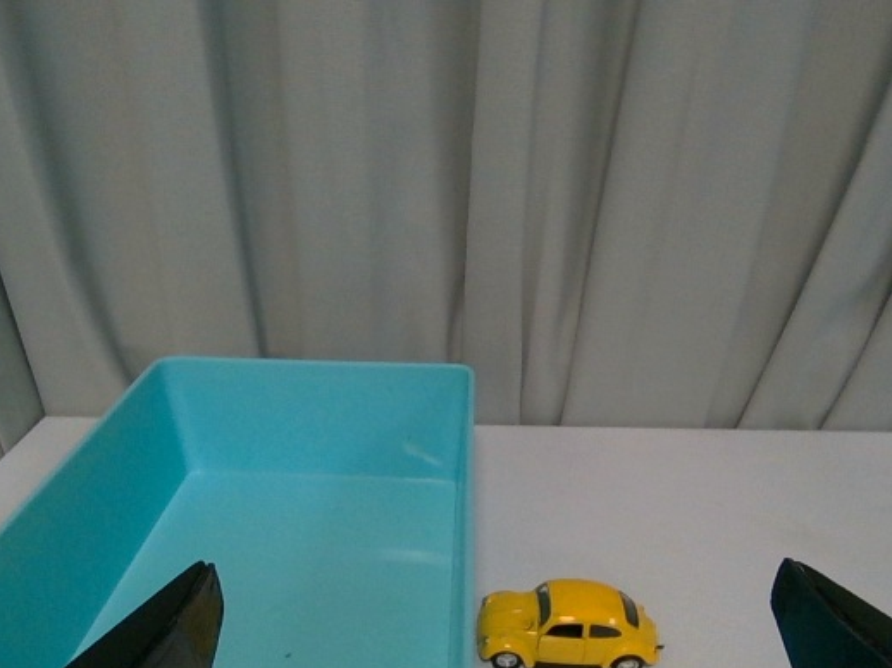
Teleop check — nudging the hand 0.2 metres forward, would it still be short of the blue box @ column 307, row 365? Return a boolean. true
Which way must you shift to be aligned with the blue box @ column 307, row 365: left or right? It's left for the blue box @ column 307, row 365.
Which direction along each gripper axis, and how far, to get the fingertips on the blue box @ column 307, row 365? It's 0.095 metres left, 0.149 metres down and 0.387 metres forward.
